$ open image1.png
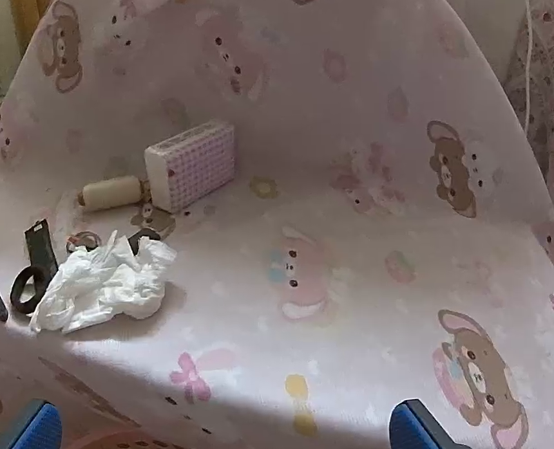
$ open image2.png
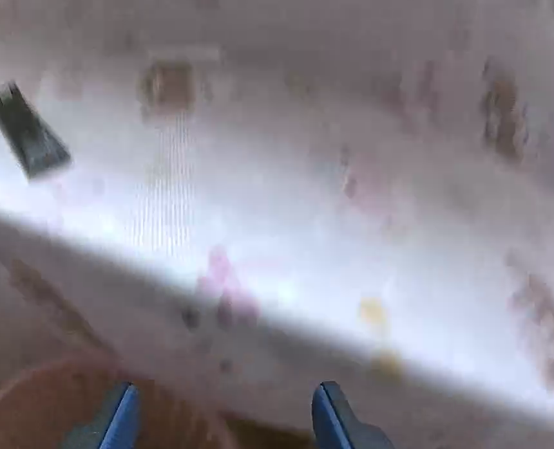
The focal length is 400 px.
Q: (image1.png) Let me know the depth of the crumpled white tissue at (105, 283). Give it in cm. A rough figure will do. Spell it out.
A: twenty-two centimetres
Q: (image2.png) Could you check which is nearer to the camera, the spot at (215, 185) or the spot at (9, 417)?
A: the spot at (215, 185)
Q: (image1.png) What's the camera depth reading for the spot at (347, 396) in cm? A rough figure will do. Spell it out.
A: eighteen centimetres
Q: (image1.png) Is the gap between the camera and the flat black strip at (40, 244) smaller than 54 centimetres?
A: yes
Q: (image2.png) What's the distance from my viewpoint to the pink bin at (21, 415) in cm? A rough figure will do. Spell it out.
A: twenty-seven centimetres
